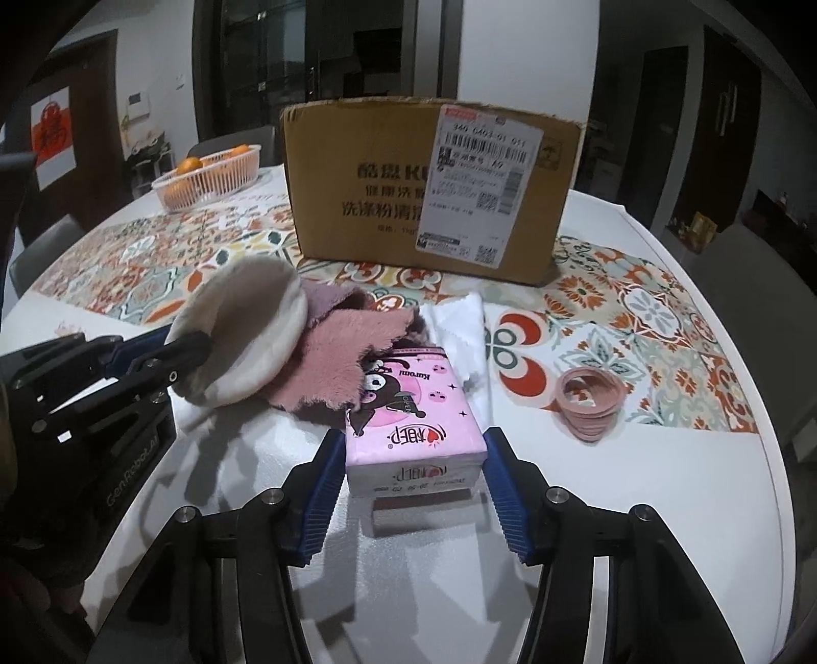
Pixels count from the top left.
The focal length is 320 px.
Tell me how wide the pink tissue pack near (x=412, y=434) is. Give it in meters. Around 0.049 meters across.
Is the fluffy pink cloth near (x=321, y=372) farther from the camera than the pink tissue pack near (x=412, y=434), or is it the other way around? The fluffy pink cloth is the more distant one.
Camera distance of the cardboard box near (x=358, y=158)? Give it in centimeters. Approximately 20.3 centimeters.
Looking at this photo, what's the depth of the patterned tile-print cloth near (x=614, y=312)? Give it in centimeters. The patterned tile-print cloth near (x=614, y=312) sits about 24.9 centimeters away.
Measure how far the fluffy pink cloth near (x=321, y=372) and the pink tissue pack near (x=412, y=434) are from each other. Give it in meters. Around 0.069 meters.
